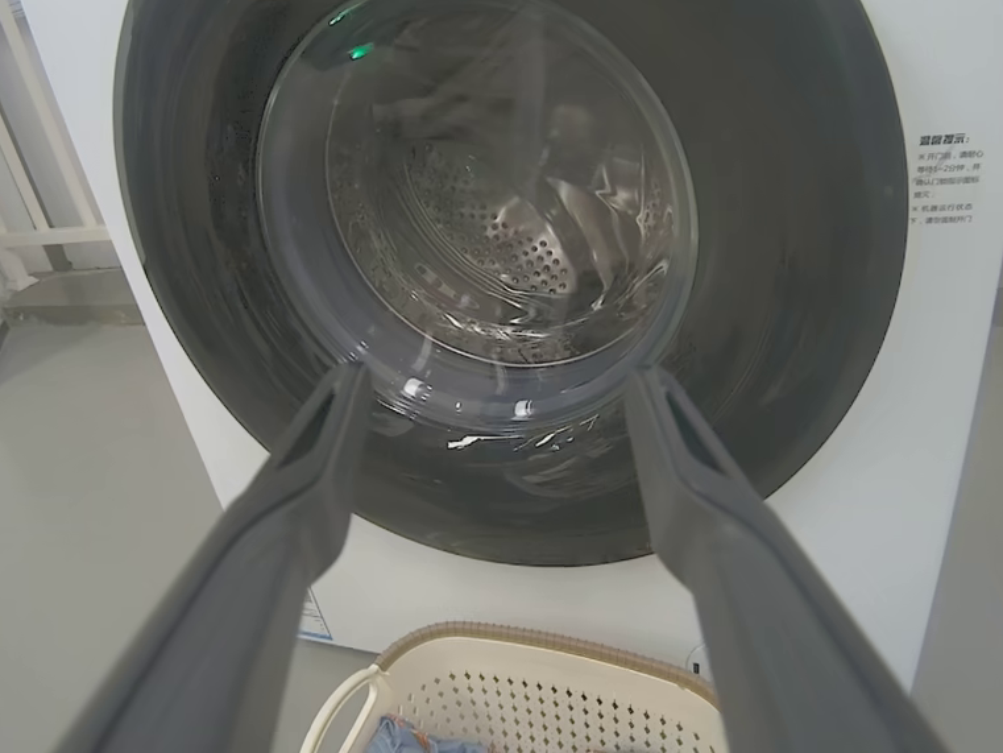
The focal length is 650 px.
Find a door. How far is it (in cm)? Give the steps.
Location: (191, 133)
Edge pixels: (120, 185), (906, 185)
Apparent size = 906 - 120 = 786 px
Real size ≈ 46.8 cm
Distance from the camera = focal length × real size / apparent size = 650 × 46.8 / 786 = 38.7 cm
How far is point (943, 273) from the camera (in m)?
0.336
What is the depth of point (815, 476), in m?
0.412
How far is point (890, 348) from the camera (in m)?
0.361
